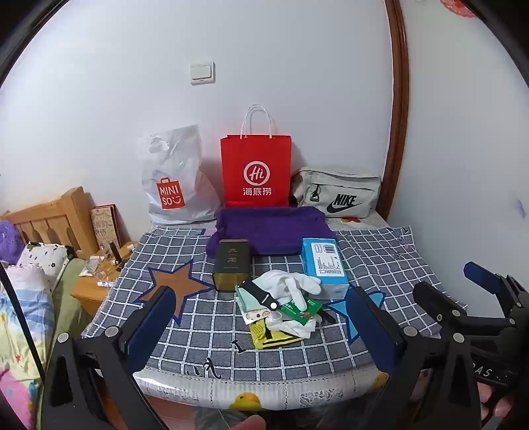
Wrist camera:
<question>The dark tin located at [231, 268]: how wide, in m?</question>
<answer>0.080 m</answer>
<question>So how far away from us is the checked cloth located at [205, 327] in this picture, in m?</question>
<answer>0.354 m</answer>
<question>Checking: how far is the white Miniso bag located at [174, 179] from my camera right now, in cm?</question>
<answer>54.8 cm</answer>
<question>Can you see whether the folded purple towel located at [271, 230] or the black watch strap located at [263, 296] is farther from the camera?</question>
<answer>The folded purple towel</answer>
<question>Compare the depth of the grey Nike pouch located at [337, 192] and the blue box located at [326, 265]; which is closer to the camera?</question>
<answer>The blue box</answer>
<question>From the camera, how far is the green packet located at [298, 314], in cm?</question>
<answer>34.1 cm</answer>
